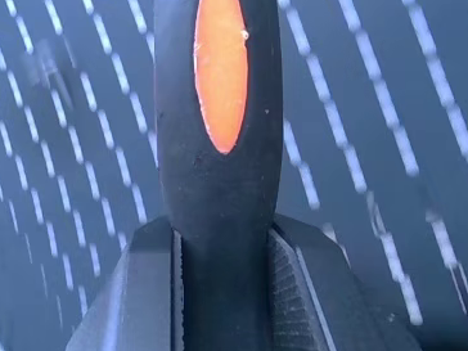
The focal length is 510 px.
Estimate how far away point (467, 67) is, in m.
0.162
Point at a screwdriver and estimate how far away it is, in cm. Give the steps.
Pixel: (219, 118)
Edges: (166, 201), (275, 201)
Size in pixels = 275 − 166 = 109 px
Real size ≈ 1.8 cm
Distance = focal length × real size ÷ size in pixels = 510 × 1.8 ÷ 109 = 8.4 cm
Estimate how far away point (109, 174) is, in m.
0.222
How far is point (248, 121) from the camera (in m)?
0.083
